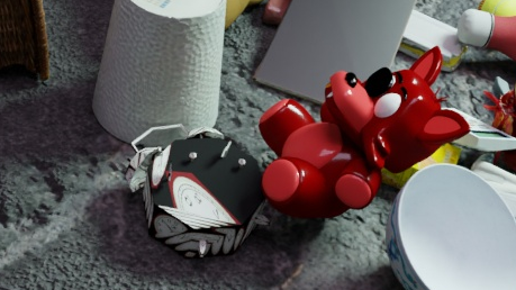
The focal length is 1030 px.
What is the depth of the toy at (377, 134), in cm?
99.7
